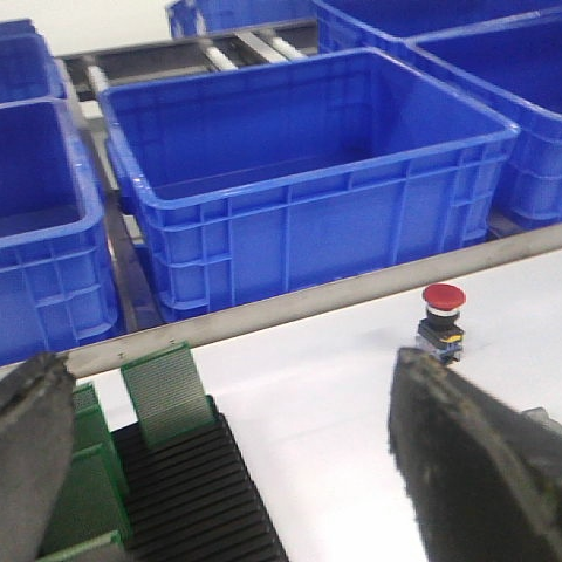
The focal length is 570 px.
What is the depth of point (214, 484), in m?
0.433
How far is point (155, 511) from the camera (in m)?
0.423
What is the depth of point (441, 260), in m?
0.694
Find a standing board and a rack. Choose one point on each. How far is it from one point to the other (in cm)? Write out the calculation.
Standing board: pixel (166, 392), depth: about 47.3 cm
Rack: pixel (199, 491), depth: about 43.1 cm
Difference in the image plane: about 6.9 cm
Depth difference = 47.3 - 43.1 = 4.2 cm
Distance = sqrt(difference in the image plane^2 + depth difference^2) = sqrt(6.9^2 + 4.2^2) = 8.1 cm
